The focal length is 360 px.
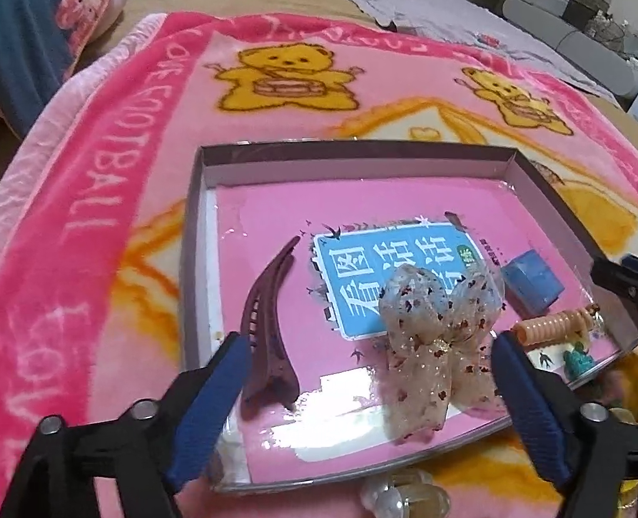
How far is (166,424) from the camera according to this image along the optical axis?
0.07 meters

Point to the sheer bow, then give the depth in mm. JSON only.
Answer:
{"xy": [433, 341], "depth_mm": 181}

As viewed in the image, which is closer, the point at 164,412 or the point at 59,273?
the point at 164,412

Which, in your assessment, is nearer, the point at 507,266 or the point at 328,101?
the point at 507,266

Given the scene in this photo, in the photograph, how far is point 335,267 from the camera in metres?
0.24

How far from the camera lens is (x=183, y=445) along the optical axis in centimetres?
7.2

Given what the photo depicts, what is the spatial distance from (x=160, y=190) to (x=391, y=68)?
39.1 cm

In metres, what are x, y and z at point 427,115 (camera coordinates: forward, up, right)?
(0.399, 0.173, 0.128)

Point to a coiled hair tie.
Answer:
(557, 327)

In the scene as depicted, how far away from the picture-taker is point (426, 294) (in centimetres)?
18.9

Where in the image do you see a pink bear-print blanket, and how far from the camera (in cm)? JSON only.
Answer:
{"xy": [74, 236], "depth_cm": 23.1}

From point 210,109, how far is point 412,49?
399 millimetres

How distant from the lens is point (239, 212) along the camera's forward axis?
0.864 feet

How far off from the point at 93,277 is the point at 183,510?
0.516 ft

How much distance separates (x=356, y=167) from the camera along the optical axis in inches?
11.64

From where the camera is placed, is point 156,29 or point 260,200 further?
point 156,29

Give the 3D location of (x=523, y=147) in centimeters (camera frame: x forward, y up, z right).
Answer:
(39.6, 14.4, 26.0)

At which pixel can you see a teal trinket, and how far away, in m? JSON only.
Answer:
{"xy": [577, 359], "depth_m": 0.207}

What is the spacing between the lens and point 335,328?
209mm

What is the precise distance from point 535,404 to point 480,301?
12.9 cm

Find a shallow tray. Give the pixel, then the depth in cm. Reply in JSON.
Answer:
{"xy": [357, 153], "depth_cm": 28.8}

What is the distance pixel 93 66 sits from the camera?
1.123ft

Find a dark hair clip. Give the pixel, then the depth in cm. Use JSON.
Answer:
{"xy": [269, 318], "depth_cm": 17.9}
